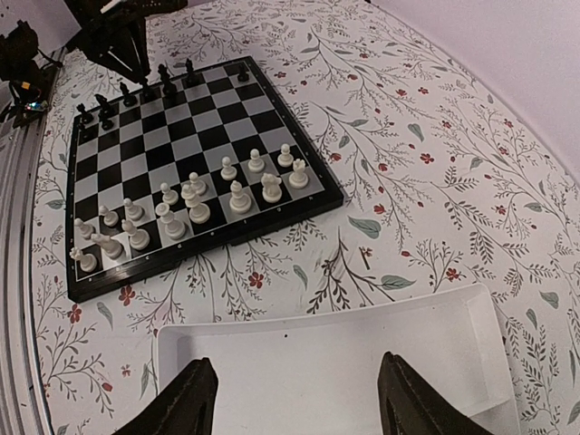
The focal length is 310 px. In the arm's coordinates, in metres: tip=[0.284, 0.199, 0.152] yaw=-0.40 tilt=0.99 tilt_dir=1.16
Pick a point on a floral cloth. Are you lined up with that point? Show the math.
Floral cloth: pixel (459, 201)
Spot straight below the gripper: (292, 380)
Offset right in the picture ≈ 0.185 m
Offset up in the picture ≈ 0.163 m
Picture right, in the arm's axes = (cos(yaw), sin(yaw)) = (cos(-0.40), sin(-0.40)) = (0.921, -0.389)
Picture up, in the arm's axes = (-sin(yaw), cos(yaw)) = (0.389, 0.921)
Move = offset right × picture right + offset up × picture up = 0.185 × (0.921, -0.389) + 0.163 × (0.389, 0.921) = (0.234, 0.078) m
Target = tip + move = (0.284, 0.199) + (0.234, 0.078) = (0.518, 0.277) m
Length of the move = √(0.234² + 0.078²) = 0.247 m
Lined up (within 0.02 m)? 0.247 ≥ 0.02, so no
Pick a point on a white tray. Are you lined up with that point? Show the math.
White tray: pixel (299, 375)
Spot straight below the gripper: (292, 380)
Offset right in the picture ≈ 0.005 m
Offset up in the picture ≈ 0.003 m
Picture right, in the arm's axes = (cos(yaw), sin(yaw)) = (cos(-0.40), sin(-0.40)) = (0.921, -0.389)
Picture up, in the arm's axes = (-sin(yaw), cos(yaw)) = (0.389, 0.921)
Move = offset right × picture right + offset up × picture up = 0.005 × (0.921, -0.389) + 0.003 × (0.389, 0.921) = (0.006, 0.001) m
Target = tip + move = (0.284, 0.199) + (0.006, 0.001) = (0.290, 0.200) m
Length of the move = √(0.006² + 0.001²) = 0.006 m
Lined up (within 0.02 m)? 0.006 < 0.02, so yes
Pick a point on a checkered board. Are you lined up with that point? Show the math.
Checkered board: pixel (161, 140)
Spot straight below the gripper: (292, 380)
Offset right in the picture ≈ -0.146 m
Offset up in the picture ≈ 0.242 m
Picture right, in the arm's axes = (cos(yaw), sin(yaw)) = (cos(-0.40), sin(-0.40)) = (0.921, -0.389)
Picture up, in the arm's axes = (-sin(yaw), cos(yaw)) = (0.389, 0.921)
Move = offset right × picture right + offset up × picture up = -0.146 × (0.921, -0.389) + 0.242 × (0.389, 0.921) = (-0.040, 0.280) m
Target = tip + move = (0.284, 0.199) + (-0.040, 0.280) = (0.244, 0.479) m
Length of the move = √((-0.040)² + 0.280²) = 0.283 m
Lined up (within 0.02 m)? 0.283 ≥ 0.02, so no
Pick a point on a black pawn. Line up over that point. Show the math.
Black pawn: pixel (130, 100)
Spot straight below the gripper: (292, 380)
Offset right in the picture ≈ -0.214 m
Offset up in the picture ≈ 0.321 m
Picture right, in the arm's axes = (cos(yaw), sin(yaw)) = (cos(-0.40), sin(-0.40)) = (0.921, -0.389)
Picture up, in the arm's axes = (-sin(yaw), cos(yaw)) = (0.389, 0.921)
Move = offset right × picture right + offset up × picture up = -0.214 × (0.921, -0.389) + 0.321 × (0.389, 0.921) = (-0.072, 0.379) m
Target = tip + move = (0.284, 0.199) + (-0.072, 0.379) = (0.212, 0.578) m
Length of the move = √((-0.072)² + 0.379²) = 0.386 m
Already lined up (within 0.02 m)? 0.386 ≥ 0.02, so no
